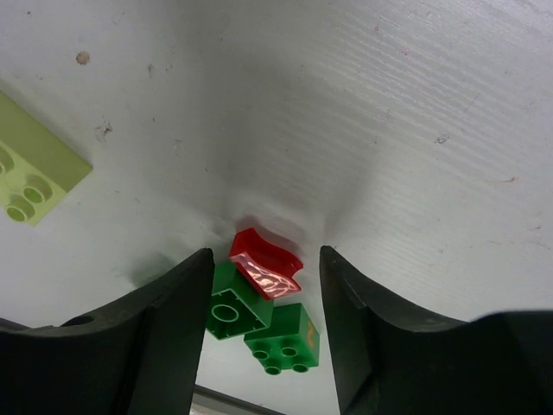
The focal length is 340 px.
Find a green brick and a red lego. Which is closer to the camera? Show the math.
Green brick: pixel (41, 169), depth ≈ 12.8 cm
Red lego: pixel (270, 267), depth ≈ 14.9 cm
Compare the depths: 12.8 < 14.9
Closer: green brick
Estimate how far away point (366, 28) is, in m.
0.10
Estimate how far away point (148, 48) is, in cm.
11.3
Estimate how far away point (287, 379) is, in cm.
23.5
